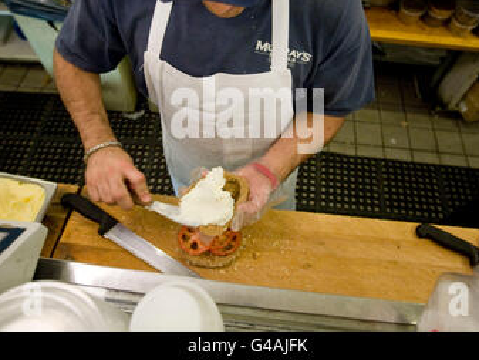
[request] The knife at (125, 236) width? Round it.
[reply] 3 cm
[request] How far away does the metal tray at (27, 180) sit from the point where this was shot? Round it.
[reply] 87 cm
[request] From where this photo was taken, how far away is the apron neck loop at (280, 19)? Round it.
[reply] 75 cm
